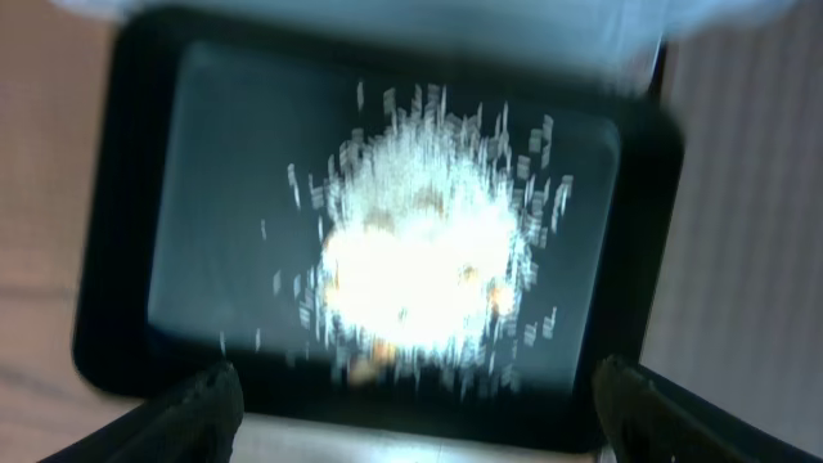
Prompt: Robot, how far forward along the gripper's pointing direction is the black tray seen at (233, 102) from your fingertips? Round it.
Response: 16cm

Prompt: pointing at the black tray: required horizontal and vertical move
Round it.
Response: Left: 10cm, then up: 4cm

